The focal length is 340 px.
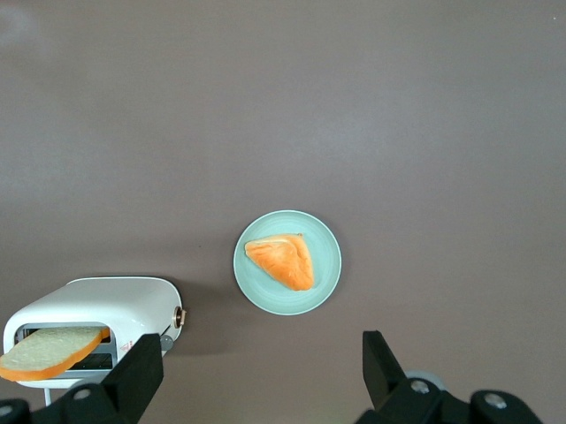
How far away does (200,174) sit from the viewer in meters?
0.639

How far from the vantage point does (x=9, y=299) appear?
0.657m

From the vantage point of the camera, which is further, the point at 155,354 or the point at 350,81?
the point at 350,81

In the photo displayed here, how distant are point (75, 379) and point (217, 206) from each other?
1.156 ft

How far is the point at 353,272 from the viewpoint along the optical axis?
65.9cm

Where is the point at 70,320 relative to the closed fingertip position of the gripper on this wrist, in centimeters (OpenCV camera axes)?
(-30.9, 10.5, 34.3)

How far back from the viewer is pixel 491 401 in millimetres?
87

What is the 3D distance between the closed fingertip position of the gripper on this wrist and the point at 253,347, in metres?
0.560

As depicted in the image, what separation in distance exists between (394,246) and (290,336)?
269 mm

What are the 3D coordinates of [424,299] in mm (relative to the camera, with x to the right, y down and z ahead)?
(269, 171, 665)

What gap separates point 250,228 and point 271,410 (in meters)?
0.375

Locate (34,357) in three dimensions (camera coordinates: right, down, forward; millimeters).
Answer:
(-338, 194, 453)

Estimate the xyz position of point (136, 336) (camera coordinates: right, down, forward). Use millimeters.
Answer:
(-223, 183, 503)

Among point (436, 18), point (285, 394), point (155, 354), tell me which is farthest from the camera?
point (285, 394)

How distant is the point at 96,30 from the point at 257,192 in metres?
0.415

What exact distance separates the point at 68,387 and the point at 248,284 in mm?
319

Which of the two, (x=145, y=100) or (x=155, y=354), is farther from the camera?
(x=145, y=100)

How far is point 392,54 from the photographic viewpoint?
62.4 centimetres

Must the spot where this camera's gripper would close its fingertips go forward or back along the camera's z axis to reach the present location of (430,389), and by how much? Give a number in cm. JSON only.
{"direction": "back", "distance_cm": 6.2}

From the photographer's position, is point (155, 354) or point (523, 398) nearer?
point (155, 354)

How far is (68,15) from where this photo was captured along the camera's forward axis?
612 millimetres

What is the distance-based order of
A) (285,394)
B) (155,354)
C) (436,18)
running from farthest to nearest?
(285,394) > (436,18) > (155,354)

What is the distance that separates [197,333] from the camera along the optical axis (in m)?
0.666

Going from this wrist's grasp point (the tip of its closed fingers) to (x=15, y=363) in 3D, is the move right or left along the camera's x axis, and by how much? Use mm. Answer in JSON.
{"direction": "left", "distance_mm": 343}

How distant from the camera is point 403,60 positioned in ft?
2.051

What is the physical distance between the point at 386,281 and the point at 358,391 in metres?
0.233

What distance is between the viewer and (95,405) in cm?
8.6
